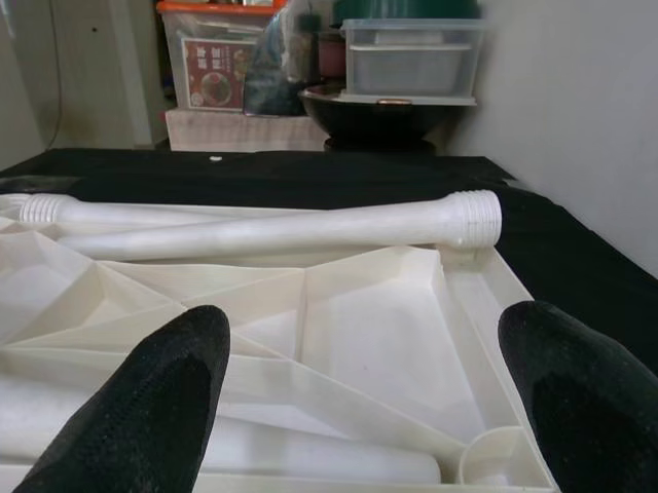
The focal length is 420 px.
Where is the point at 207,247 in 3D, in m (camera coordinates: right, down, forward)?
(-0.101, 0.004, 0.353)

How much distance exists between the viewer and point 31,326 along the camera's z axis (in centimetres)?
24.9

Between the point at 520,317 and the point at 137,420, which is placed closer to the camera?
the point at 137,420

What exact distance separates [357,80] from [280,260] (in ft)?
1.997

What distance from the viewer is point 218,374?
0.090m

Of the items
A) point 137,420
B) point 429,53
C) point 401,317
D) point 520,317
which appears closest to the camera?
point 137,420

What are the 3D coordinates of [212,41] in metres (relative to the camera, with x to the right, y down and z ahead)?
(-0.282, -0.503, 1.029)

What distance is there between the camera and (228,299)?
11.66 inches

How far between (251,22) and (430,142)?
1.752 ft

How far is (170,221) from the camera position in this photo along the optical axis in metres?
0.390

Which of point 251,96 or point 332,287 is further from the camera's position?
point 251,96

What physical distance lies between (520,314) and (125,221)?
0.379 meters

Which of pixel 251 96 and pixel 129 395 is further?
pixel 251 96

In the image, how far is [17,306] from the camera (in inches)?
11.61

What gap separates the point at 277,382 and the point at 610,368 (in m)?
0.179

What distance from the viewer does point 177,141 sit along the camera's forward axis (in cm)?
110.0

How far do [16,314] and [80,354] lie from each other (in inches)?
4.01

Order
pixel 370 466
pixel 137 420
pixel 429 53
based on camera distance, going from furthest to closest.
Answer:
pixel 429 53 → pixel 370 466 → pixel 137 420

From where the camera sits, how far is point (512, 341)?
93 millimetres

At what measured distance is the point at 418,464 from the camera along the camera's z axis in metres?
0.171

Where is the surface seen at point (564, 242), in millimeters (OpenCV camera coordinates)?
(265, 0, 454)

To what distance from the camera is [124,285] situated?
305 millimetres

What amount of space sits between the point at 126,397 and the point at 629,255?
53.9cm
